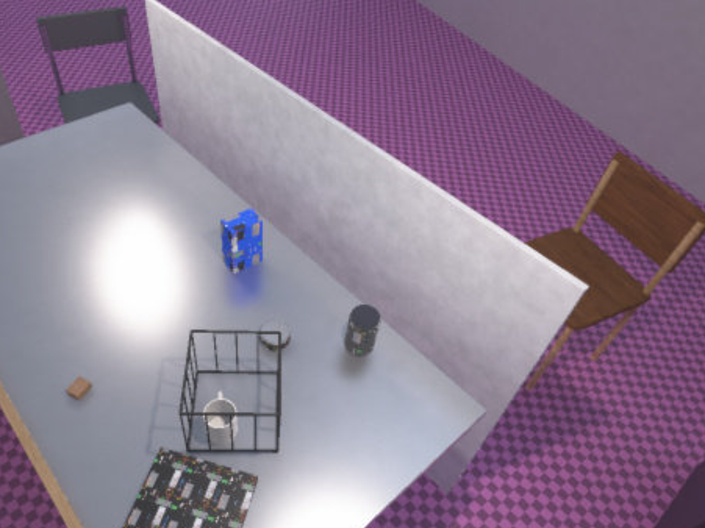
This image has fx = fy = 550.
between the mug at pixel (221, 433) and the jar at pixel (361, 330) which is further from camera jar
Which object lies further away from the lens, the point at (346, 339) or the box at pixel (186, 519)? point at (346, 339)
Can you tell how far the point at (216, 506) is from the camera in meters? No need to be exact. 1.2
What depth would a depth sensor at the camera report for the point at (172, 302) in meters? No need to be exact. 1.5
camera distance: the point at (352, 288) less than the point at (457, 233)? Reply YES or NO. NO.
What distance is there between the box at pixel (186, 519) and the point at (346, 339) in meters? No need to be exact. 0.6
